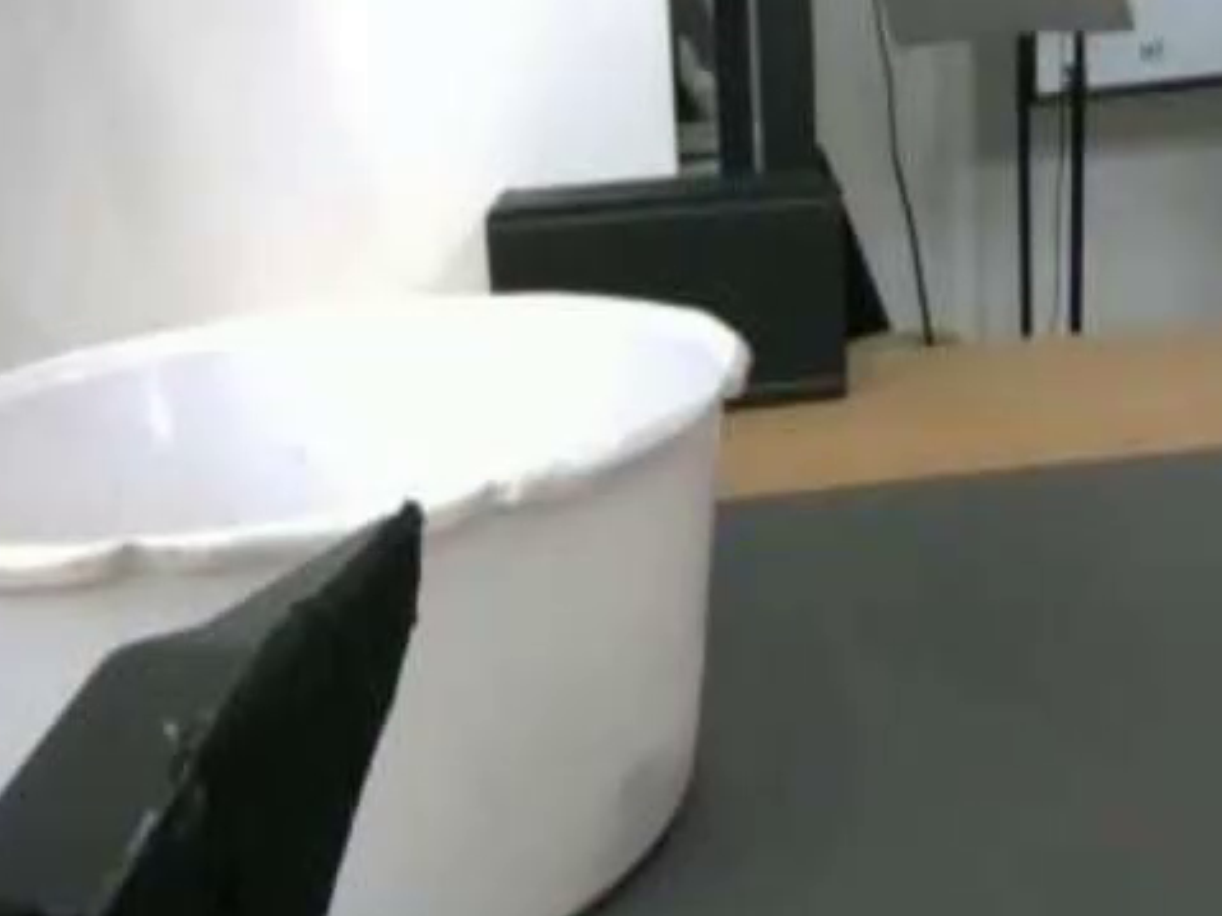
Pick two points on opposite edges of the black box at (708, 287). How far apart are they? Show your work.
Actual span ≈ 20.2 cm
Opposite edges: (493, 287), (848, 287)
Span in the image = 848 − 493 = 355 px
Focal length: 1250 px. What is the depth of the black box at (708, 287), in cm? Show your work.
Distance = focal length × actual span ÷ span in the image = 1250 × 20.2 ÷ 355 = 71.1 cm
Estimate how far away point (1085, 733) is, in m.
0.373
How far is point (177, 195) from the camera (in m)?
0.786
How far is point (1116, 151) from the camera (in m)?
3.114
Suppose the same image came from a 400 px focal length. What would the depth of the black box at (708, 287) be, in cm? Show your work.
Distance = focal length × actual span ÷ span in the image = 400 × 20.2 ÷ 355 = 22.8 cm
